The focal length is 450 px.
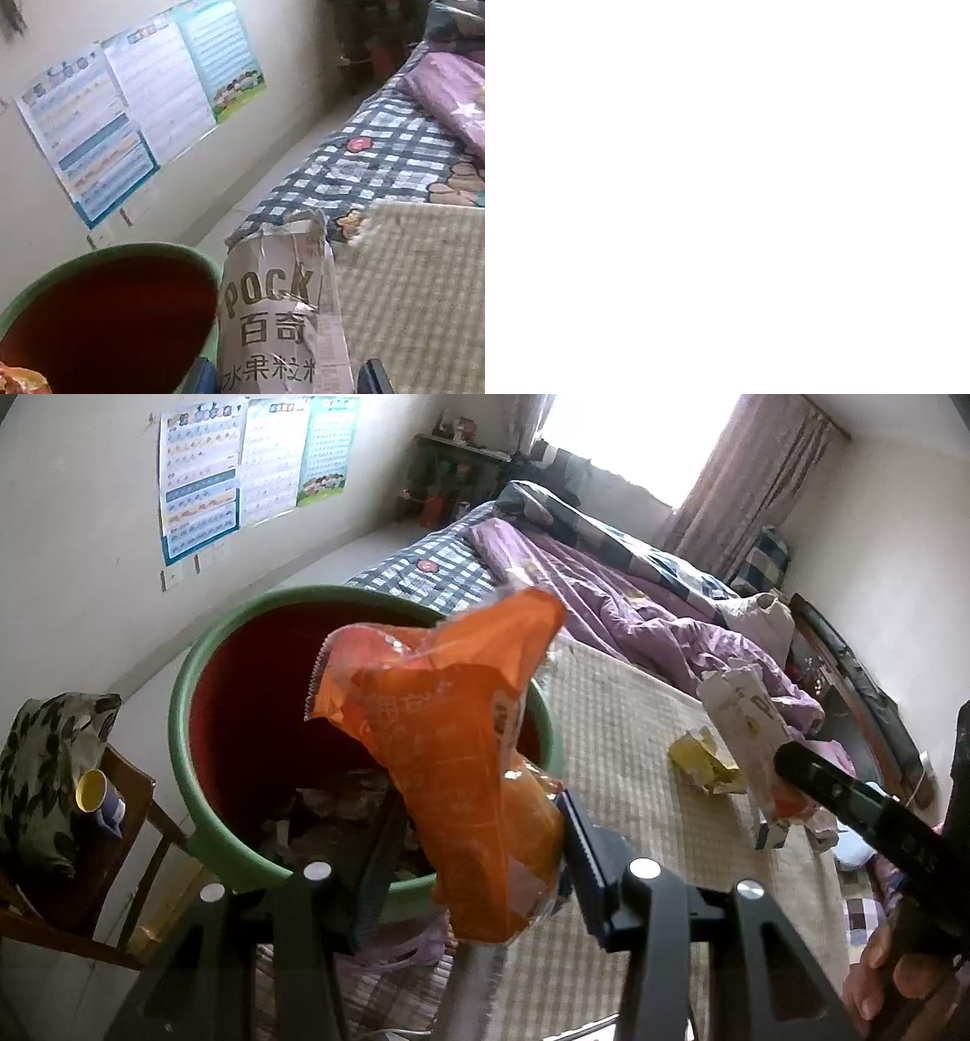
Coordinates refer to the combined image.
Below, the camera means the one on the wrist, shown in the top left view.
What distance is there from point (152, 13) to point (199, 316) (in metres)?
1.613

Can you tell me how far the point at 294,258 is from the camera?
0.137 metres

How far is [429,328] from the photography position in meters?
0.284

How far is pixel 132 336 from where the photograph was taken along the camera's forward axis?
1.382 feet

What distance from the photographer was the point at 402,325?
0.295 meters

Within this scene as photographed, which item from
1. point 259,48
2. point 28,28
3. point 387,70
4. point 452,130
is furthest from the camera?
point 387,70

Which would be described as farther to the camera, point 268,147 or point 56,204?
point 268,147

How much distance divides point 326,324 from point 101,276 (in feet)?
1.072

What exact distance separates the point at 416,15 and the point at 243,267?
2.842m

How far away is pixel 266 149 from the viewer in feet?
7.577

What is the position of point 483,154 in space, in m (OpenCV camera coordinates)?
(0.578, -0.119, 0.986)

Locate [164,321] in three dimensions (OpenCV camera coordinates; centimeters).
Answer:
(-7.4, 11.5, 41.1)

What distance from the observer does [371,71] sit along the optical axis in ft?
9.177

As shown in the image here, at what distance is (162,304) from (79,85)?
4.363 feet

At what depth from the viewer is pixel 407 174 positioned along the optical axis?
3.430 feet

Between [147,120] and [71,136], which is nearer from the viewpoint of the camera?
[71,136]

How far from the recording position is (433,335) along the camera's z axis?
27.8 centimetres
